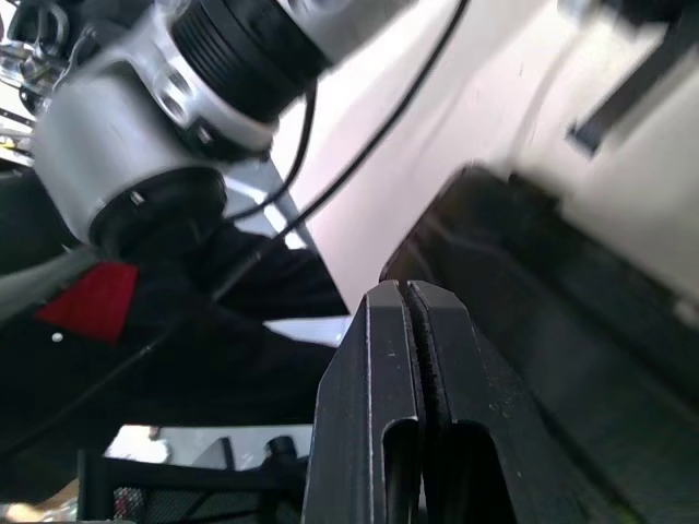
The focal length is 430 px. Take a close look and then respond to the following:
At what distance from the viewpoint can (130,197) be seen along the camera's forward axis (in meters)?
0.16

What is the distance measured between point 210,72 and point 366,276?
0.15m

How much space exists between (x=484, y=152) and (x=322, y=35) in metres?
0.11

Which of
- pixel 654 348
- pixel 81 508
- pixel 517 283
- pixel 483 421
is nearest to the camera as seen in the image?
pixel 483 421

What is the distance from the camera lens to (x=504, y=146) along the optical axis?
21.7 centimetres

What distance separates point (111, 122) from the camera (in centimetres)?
16.1

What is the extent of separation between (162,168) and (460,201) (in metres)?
0.13

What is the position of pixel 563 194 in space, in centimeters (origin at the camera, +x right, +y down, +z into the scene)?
(9.5, -2.9, 18.7)

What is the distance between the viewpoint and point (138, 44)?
16.4cm

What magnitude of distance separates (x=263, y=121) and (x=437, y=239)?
0.10 metres

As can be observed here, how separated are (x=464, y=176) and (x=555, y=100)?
0.05 metres

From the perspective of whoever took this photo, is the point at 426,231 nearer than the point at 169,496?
Yes

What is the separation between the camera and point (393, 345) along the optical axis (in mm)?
68

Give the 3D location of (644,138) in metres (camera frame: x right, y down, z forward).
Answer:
(0.117, -0.048, 0.167)

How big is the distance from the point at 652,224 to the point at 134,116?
198 millimetres

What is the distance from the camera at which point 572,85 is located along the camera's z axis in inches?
7.71

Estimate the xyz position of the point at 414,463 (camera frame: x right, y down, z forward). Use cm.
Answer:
(1.0, 2.9, 6.1)

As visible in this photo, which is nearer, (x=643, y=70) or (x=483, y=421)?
(x=483, y=421)

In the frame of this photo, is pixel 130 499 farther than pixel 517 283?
Yes

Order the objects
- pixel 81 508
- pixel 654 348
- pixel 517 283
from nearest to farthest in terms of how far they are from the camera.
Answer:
pixel 654 348
pixel 517 283
pixel 81 508

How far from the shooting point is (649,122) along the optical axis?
0.17 m

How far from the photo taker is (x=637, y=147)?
0.17m

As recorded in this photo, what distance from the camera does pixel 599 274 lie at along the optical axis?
15.5 cm
